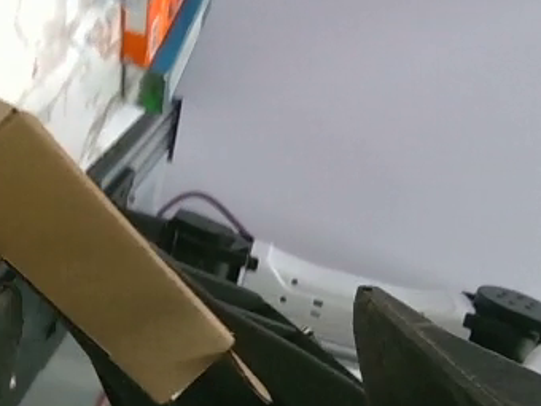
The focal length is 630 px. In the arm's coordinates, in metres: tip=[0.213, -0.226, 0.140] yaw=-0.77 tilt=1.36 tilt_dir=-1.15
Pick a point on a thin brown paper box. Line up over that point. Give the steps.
Thin brown paper box: pixel (0, 171)
Going straight down, the gripper lands at: (115, 280)
Offset right in the picture ≈ 0.014 m, ignoring height (the point only appears left of the landing spot because of the viewpoint)
Offset up in the picture ≈ 0.023 m
Picture right, in the arm's axes = (cos(yaw), sin(yaw)) = (cos(-0.77), sin(-0.77)) = (0.718, -0.696)
Picture up, in the arm's axes = (-sin(yaw), cos(yaw)) = (0.696, 0.718)
Move = offset right × picture right + offset up × picture up = 0.014 × (0.718, -0.696) + 0.023 × (0.696, 0.718) = (0.026, 0.007) m
Target = tip + move = (0.213, -0.226) + (0.026, 0.007) = (0.239, -0.219) m
Length of the move = √(0.026² + 0.007²) = 0.027 m
Lined up before the move (within 0.02 m)? 0.027 ≥ 0.02, so no
